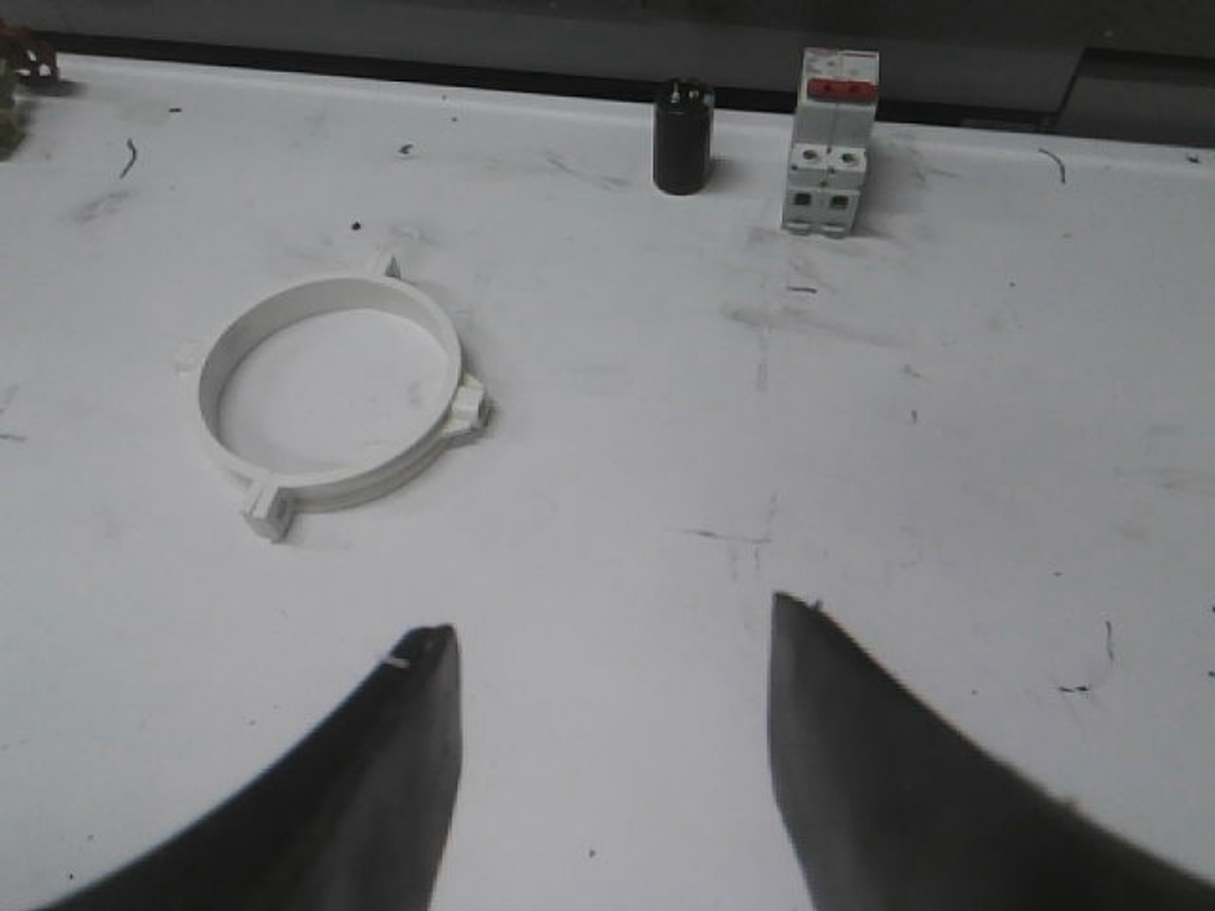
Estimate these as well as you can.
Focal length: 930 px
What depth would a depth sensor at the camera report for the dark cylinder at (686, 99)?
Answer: 461mm
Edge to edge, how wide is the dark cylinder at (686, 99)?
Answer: 27mm
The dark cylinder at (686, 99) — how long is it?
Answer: 57mm
